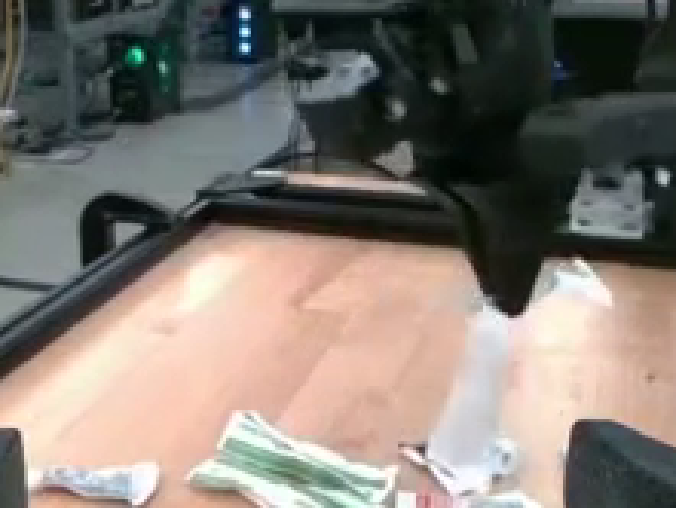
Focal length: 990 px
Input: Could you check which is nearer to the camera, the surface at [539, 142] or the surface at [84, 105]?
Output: surface at [539, 142]
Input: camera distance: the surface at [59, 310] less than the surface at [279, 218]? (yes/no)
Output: Yes
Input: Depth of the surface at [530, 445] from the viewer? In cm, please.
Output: 48.3
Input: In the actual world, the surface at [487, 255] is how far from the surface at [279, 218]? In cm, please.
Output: 37.2
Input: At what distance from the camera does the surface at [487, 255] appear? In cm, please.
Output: 44.6
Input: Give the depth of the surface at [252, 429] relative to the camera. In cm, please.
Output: 47.4
